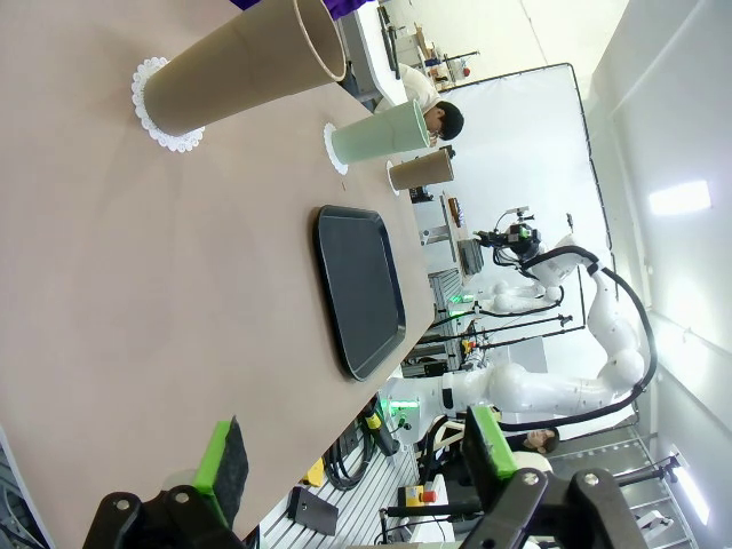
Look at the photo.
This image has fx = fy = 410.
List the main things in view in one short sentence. There are three cups on white doilies, a tray, a table, robot arms, gripper fingers and people in the background.
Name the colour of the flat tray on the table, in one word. Black
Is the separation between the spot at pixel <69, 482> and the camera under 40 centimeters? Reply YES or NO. YES
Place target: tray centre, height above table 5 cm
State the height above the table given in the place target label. The height above the table given in the label is 5 cm.
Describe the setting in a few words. A robotics lab or workshop
